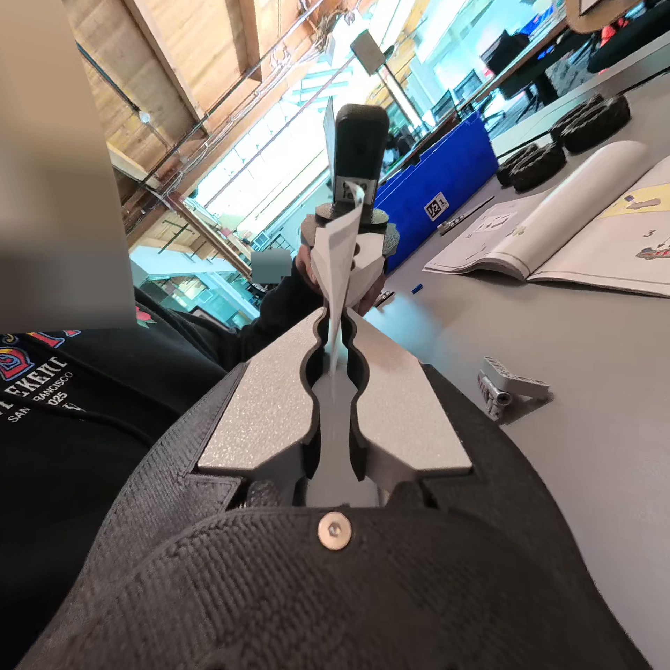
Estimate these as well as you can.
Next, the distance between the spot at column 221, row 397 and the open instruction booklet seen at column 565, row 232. 26.9 centimetres
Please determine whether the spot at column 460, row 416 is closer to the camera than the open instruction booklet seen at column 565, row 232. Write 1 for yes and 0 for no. 1
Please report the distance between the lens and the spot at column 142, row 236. 474.9 centimetres
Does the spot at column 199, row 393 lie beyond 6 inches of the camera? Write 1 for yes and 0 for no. 1
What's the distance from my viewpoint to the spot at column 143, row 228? 468.2 centimetres
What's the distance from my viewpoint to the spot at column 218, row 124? 467.9 centimetres
